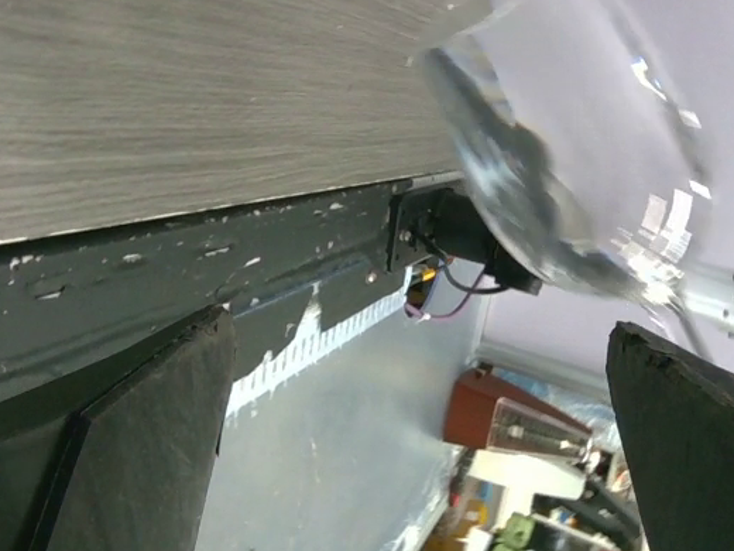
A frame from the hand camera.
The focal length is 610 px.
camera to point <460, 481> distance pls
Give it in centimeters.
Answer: ~101 centimeters
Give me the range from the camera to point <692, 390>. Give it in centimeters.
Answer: ~10 centimeters
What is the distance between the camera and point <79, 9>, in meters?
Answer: ~0.24 meters
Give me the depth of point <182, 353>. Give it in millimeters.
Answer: ~122 millimeters
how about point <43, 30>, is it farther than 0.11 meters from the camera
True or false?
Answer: true
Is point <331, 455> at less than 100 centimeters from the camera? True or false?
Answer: true
